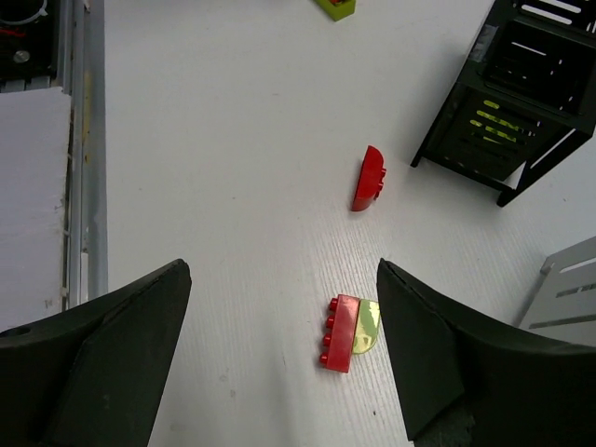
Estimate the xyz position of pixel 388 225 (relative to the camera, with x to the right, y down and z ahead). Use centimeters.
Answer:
(9.4, -0.3, 37.9)

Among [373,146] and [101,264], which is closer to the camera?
[101,264]

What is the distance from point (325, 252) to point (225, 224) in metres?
0.107

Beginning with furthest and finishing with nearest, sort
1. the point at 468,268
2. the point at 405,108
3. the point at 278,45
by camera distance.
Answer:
the point at 278,45 > the point at 405,108 > the point at 468,268

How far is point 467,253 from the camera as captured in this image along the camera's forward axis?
0.369m

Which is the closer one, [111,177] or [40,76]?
[111,177]

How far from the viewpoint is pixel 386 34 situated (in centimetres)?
47.6

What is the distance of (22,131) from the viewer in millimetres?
417

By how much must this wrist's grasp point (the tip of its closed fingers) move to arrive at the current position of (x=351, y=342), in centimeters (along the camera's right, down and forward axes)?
(5.1, 7.9, 15.7)

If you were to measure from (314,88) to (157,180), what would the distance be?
0.214 meters

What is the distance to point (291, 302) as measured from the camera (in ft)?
1.151

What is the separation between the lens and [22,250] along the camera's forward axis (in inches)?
14.37

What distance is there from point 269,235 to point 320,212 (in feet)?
0.192

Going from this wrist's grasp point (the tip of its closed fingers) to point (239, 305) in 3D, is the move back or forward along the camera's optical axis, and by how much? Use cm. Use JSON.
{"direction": "forward", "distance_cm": 20.0}

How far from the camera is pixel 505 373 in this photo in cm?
5.8

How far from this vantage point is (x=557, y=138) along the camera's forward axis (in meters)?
0.290

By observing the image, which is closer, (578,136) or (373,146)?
(578,136)

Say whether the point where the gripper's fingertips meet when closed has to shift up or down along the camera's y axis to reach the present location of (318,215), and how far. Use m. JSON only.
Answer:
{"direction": "up", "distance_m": 0.031}

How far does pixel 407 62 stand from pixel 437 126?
0.554 feet

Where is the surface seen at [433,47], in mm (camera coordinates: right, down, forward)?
(175, -234, 468)

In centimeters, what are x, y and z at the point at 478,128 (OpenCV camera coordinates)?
(16.1, -9.0, 32.4)

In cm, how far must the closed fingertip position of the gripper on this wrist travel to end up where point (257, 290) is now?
21.2

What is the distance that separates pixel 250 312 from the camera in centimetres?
34.7

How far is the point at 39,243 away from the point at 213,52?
30.2cm

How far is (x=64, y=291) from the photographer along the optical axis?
1.157ft

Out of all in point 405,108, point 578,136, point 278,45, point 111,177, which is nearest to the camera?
point 578,136

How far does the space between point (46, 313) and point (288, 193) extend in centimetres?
26.2
